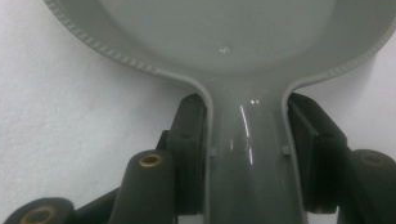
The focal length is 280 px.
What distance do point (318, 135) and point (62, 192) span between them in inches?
3.76

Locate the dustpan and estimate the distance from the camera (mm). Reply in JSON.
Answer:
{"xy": [223, 2], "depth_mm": 151}

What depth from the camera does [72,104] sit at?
4.84 inches

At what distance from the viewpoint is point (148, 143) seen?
0.12 metres

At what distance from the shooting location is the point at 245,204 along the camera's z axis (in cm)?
7.7

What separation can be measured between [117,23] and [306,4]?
106 millimetres

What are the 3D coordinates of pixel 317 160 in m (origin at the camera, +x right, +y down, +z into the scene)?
(0.032, 0.013, 0.073)

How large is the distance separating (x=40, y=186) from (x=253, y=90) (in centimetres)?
8.8

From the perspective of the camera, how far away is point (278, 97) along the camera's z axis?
3.54 inches

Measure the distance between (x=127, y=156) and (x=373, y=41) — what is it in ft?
0.37

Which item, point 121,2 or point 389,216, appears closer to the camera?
point 389,216

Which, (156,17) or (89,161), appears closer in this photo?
(89,161)

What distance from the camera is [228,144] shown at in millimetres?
86

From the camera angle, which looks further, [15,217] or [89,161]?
[89,161]

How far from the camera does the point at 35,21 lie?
0.441 ft

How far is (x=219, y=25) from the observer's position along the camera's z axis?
143mm

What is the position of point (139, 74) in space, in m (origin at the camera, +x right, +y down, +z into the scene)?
(-0.026, -0.017, 0.126)

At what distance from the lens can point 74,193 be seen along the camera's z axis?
112 millimetres
